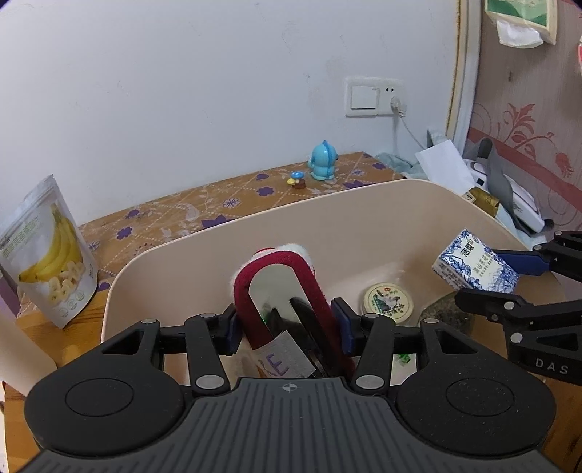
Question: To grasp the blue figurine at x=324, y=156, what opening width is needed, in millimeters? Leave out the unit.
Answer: 43

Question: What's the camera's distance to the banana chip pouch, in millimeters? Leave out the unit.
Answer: 245

